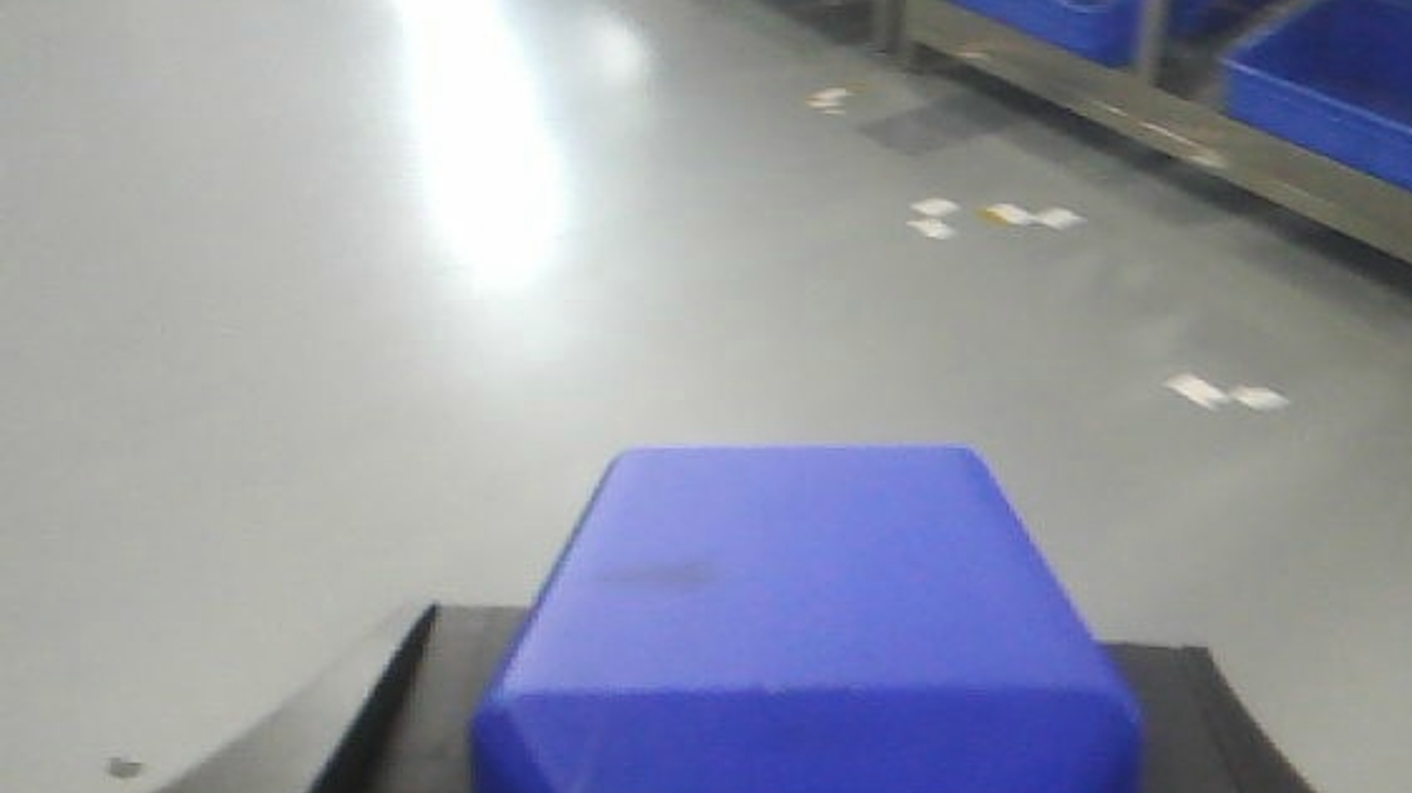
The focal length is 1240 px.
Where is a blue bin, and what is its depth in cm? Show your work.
Location: (809, 738)
Edge pixels: (476, 776), (1136, 776)
Apparent size = 1136 - 476 = 660 px
True size: about 4.5 cm
Depth = focal length * true size / apparent size = 1240 * 4.5 / 660 = 8.5 cm
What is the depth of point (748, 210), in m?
2.26
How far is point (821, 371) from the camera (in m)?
1.87
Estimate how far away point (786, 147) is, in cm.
245.2
